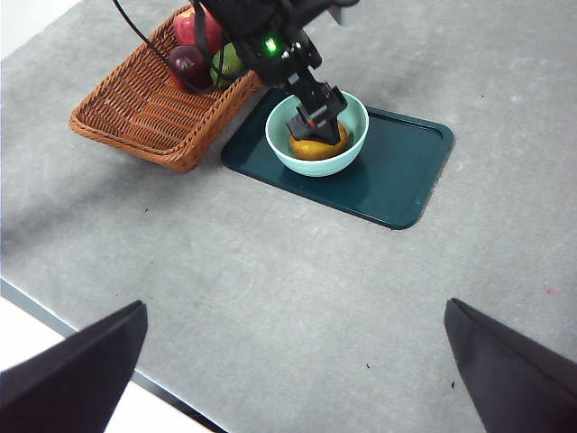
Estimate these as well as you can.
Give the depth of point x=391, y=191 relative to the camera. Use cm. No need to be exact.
47 centimetres
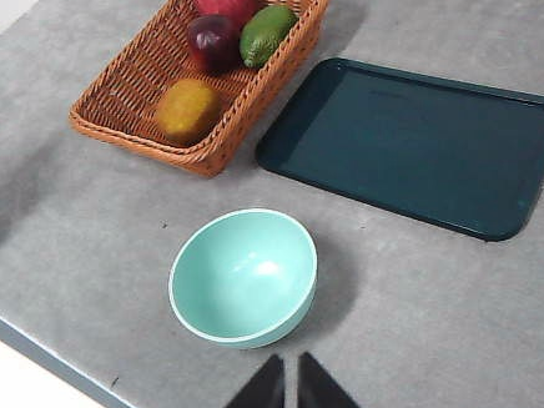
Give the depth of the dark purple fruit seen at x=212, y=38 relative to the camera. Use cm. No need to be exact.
62 centimetres
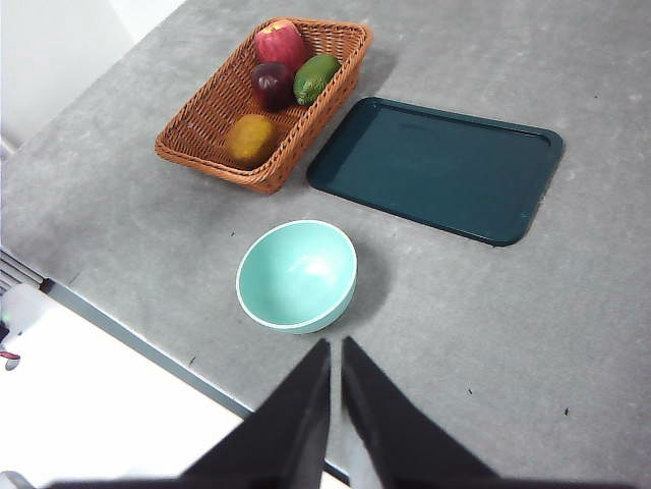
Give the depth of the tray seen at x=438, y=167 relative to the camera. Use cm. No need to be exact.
53 centimetres
